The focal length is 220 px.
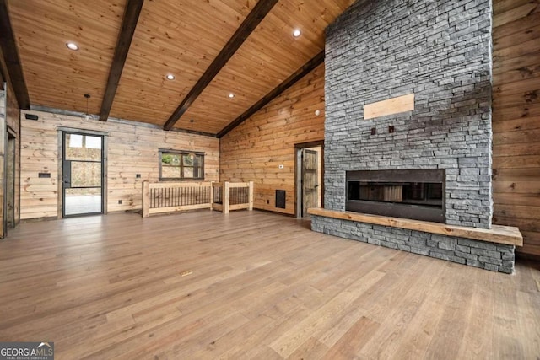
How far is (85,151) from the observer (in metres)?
6.06

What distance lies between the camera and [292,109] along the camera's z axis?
5.92 m

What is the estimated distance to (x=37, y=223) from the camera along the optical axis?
4914 mm

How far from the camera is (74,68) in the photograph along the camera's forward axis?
4.33 metres

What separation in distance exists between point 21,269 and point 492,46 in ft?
21.3

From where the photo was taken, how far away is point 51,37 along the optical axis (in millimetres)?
3617

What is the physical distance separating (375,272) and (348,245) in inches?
38.3

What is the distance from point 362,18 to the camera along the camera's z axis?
3838 mm

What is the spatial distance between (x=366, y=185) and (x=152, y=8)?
448cm

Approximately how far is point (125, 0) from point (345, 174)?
14.3 ft

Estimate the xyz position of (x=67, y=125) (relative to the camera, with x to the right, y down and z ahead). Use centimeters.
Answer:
(-512, -138, 562)

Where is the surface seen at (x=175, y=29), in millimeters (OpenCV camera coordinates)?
(-1637, -2628, 3881)

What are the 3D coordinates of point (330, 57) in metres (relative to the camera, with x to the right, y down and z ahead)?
(1.16, -2.35, 4.29)

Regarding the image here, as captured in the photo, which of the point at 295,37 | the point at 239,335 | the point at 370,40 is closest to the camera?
the point at 239,335

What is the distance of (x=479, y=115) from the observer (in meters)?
2.73

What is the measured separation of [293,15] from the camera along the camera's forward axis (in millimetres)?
3926

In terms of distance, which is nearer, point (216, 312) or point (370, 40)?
point (216, 312)

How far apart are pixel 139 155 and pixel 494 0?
8.14m

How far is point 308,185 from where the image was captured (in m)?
6.13

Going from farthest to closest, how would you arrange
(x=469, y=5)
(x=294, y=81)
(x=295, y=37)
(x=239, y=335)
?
(x=294, y=81) > (x=295, y=37) > (x=469, y=5) > (x=239, y=335)

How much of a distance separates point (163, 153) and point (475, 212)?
7649 millimetres

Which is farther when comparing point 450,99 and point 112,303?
point 450,99

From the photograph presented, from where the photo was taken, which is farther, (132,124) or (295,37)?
(132,124)
